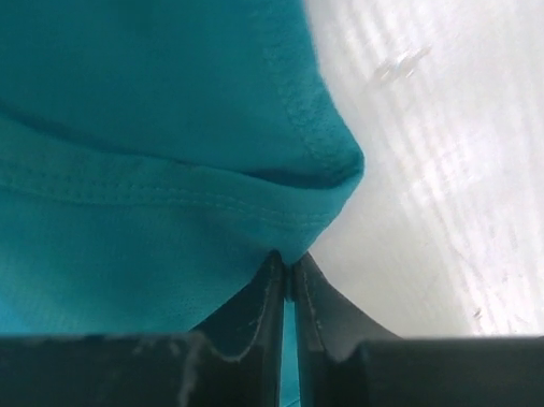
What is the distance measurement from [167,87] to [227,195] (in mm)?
37

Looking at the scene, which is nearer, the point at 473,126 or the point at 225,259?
the point at 473,126

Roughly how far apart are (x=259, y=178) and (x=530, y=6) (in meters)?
0.084

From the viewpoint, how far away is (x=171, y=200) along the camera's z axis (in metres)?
0.130

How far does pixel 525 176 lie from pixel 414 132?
45 mm

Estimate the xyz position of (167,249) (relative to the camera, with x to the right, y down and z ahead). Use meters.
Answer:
(-0.035, 0.016, 0.142)

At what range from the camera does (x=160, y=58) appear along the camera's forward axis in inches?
4.16

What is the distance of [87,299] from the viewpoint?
153mm

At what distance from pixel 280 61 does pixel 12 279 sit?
116 millimetres

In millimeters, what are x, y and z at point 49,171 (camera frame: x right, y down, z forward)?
(-63, -9, 121)

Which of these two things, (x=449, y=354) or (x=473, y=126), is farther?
(x=473, y=126)

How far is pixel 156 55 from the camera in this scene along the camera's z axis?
0.105m

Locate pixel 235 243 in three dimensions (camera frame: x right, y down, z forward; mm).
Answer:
(-12, 13, 140)

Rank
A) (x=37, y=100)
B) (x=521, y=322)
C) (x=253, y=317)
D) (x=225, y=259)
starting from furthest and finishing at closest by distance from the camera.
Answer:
1. (x=521, y=322)
2. (x=225, y=259)
3. (x=37, y=100)
4. (x=253, y=317)

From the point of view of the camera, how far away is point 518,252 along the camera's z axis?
0.513ft

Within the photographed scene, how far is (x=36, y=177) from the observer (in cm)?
12.2

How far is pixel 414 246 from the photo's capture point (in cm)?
15.2

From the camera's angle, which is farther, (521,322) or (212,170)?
(521,322)

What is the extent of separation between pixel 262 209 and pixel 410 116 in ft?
0.170

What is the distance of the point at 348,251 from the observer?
5.98 inches

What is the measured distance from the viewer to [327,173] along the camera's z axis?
0.418 ft

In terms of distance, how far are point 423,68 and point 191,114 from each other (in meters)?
0.063

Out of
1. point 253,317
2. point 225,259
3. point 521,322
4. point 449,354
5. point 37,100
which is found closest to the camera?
point 449,354
